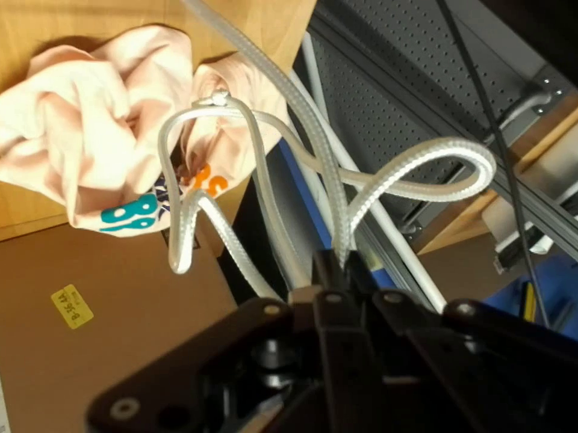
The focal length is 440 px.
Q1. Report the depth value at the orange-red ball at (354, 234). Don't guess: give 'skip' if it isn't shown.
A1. skip

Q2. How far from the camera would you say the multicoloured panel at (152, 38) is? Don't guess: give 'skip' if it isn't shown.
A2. skip

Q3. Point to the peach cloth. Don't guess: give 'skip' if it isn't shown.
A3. (94, 127)

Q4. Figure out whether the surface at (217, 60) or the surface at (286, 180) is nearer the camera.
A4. the surface at (217, 60)

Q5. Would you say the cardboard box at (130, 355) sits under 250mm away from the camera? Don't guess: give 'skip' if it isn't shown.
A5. no

